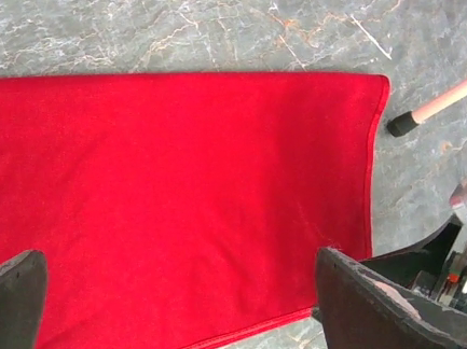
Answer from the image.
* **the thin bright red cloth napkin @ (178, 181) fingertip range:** 0.223 m
